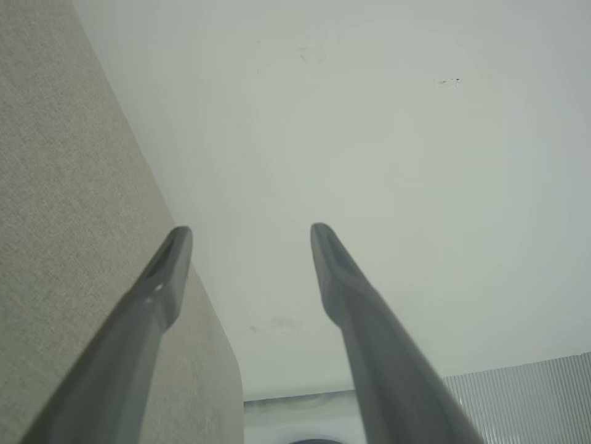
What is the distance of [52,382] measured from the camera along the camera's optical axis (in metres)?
0.169

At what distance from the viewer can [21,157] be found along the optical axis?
17.1 centimetres

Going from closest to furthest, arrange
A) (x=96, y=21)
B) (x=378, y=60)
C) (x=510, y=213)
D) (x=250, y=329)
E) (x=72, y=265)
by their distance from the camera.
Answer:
(x=72, y=265) < (x=96, y=21) < (x=378, y=60) < (x=510, y=213) < (x=250, y=329)

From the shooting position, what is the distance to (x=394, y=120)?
59.3 centimetres

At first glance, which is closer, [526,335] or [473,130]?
[473,130]

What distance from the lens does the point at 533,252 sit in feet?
2.964

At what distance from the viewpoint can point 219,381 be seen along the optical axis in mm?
502

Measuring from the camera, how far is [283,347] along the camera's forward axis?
1.034 m

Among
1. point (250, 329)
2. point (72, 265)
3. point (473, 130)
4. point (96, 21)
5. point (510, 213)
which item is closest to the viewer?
point (72, 265)

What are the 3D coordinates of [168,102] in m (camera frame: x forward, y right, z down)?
(0.498, -0.221, -0.209)

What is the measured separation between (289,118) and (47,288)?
1.543 feet

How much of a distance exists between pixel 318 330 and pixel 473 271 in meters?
0.492

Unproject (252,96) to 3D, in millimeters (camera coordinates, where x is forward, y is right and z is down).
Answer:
(519, -77, -222)

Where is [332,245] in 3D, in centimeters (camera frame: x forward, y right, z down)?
(9.5, 1.1, 0.7)

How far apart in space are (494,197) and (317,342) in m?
0.679

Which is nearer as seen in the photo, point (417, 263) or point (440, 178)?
point (440, 178)

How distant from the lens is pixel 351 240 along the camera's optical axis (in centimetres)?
77.4

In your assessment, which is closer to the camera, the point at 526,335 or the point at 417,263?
the point at 417,263

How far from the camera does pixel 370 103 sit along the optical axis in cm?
56.5

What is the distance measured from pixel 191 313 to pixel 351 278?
39.8cm

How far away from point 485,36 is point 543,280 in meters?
0.824

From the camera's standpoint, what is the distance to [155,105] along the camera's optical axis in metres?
0.497

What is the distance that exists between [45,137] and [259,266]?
62.0cm
